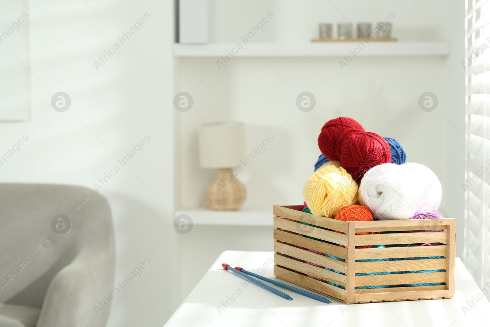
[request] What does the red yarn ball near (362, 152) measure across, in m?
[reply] around 0.10 m
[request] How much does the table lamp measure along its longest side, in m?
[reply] around 0.30 m
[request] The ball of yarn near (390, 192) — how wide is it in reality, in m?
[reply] around 0.11 m
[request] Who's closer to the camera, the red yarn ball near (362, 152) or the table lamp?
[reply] the red yarn ball
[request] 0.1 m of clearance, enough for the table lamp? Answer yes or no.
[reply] no
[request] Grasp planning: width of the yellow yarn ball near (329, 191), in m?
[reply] around 0.09 m
